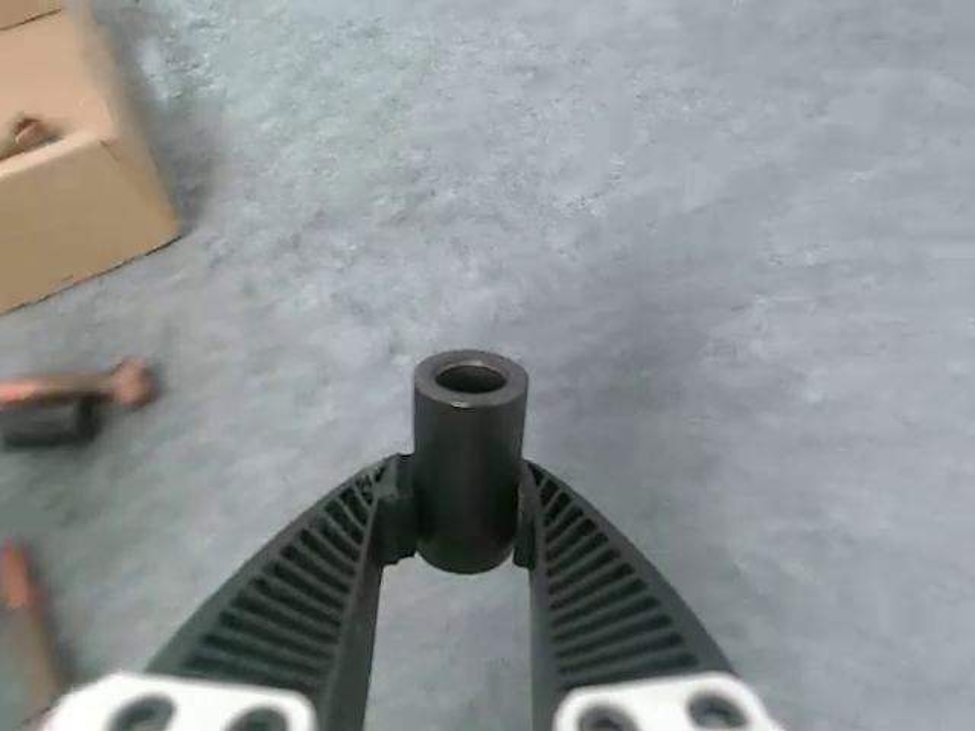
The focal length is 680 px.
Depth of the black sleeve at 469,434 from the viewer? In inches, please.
approx. 4.5 inches

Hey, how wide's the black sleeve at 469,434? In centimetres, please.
approx. 1.9 centimetres

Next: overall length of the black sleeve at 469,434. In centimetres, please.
approx. 4.2 centimetres

